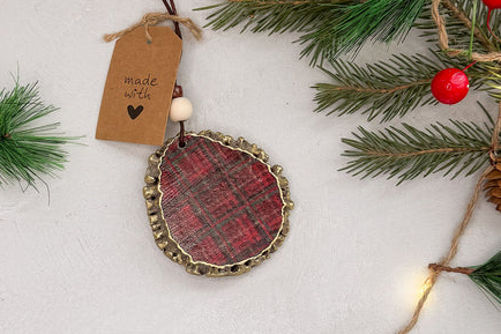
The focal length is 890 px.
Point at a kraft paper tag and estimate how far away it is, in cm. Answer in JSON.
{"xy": [140, 87], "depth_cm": 48.8}
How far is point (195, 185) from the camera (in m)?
0.49
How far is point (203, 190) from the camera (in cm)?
48.6
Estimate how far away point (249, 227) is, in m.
0.48
